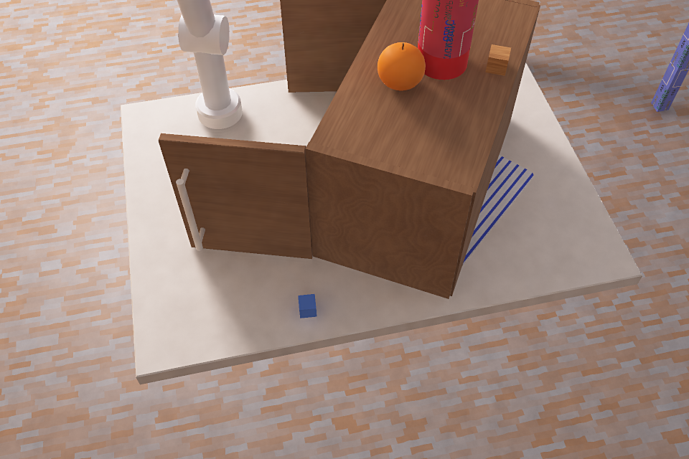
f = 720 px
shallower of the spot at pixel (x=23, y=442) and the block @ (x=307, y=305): the block @ (x=307, y=305)
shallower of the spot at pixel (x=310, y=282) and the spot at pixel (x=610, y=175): the spot at pixel (x=310, y=282)
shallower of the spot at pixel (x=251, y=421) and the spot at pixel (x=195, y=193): the spot at pixel (x=195, y=193)
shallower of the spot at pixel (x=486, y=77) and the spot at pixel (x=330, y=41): the spot at pixel (x=486, y=77)
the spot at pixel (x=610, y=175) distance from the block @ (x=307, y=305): 1.59 meters
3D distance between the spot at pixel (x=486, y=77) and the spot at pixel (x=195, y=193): 0.46 meters
